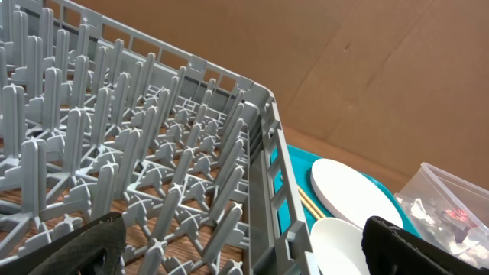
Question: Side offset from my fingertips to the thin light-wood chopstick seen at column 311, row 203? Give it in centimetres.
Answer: 10.5 cm right.

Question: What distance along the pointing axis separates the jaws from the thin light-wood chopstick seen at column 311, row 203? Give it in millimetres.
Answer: 239 mm.

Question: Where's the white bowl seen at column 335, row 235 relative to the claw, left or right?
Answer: Right.

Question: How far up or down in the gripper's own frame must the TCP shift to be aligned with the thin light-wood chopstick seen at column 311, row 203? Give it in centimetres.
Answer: 19.6 cm down.

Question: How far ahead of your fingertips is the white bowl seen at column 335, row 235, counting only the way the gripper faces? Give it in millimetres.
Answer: 166 mm.

